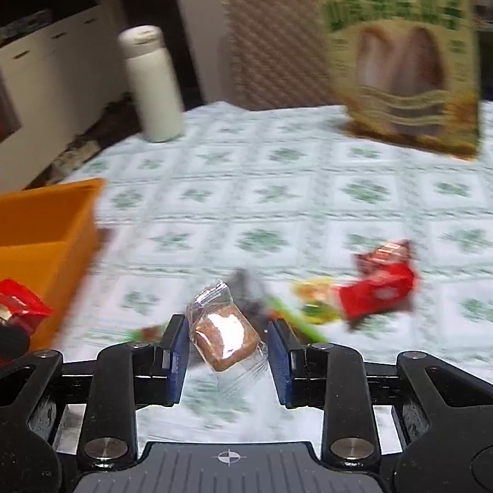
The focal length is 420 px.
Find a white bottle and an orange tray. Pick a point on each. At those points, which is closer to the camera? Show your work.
White bottle: at (149, 67), depth ≈ 60.1 cm
Orange tray: at (37, 236), depth ≈ 49.7 cm
Compare the depths: 49.7 < 60.1
Closer: orange tray
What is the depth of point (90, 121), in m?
2.799
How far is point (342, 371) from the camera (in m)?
0.083
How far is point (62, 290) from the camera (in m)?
0.376
